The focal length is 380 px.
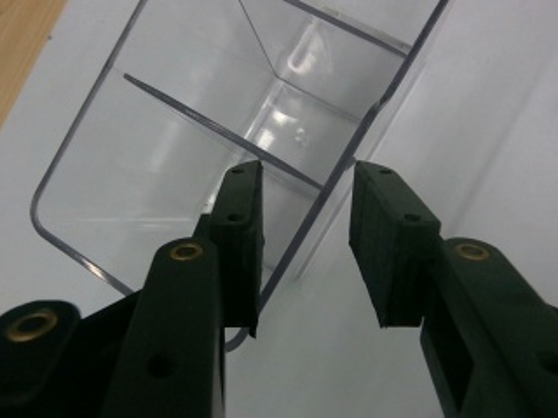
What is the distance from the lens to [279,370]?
0.18 m

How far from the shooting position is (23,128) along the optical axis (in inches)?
9.64

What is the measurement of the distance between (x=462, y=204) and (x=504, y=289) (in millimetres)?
112

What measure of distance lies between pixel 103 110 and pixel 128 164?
0.128 ft

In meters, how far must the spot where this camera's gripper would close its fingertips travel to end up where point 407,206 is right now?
0.03

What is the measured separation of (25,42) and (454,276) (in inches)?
12.89

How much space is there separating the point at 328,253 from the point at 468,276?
114 mm

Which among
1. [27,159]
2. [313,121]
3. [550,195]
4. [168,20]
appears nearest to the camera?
[550,195]

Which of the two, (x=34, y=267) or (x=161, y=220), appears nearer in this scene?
(x=161, y=220)

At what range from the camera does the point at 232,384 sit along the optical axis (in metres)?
0.19

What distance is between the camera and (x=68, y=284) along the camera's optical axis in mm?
224

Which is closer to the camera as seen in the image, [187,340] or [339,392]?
[187,340]

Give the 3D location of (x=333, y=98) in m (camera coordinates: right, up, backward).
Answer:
(0.027, 0.055, -0.188)

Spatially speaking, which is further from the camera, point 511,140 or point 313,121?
point 313,121

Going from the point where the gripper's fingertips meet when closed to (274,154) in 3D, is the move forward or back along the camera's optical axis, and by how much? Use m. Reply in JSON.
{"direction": "forward", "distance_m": 0.087}

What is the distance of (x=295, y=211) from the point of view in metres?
0.19

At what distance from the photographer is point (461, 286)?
66 millimetres

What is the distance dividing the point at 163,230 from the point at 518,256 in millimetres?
173

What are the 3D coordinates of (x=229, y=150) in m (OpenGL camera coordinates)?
(-0.026, 0.031, -0.202)

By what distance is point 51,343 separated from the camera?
5.6 cm

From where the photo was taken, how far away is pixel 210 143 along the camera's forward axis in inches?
8.08

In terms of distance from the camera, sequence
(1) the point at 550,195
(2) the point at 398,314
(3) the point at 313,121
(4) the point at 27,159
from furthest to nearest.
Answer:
1. (4) the point at 27,159
2. (3) the point at 313,121
3. (1) the point at 550,195
4. (2) the point at 398,314

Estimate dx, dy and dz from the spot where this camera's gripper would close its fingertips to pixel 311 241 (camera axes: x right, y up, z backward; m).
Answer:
(0.010, -0.020, -0.077)

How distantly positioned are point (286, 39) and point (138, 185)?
11.4 centimetres

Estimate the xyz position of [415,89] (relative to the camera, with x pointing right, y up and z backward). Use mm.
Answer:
(64, 56, -177)

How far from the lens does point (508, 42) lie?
0.17m

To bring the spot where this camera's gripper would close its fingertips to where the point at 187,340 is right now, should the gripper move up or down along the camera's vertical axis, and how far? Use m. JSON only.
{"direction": "down", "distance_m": 0.024}
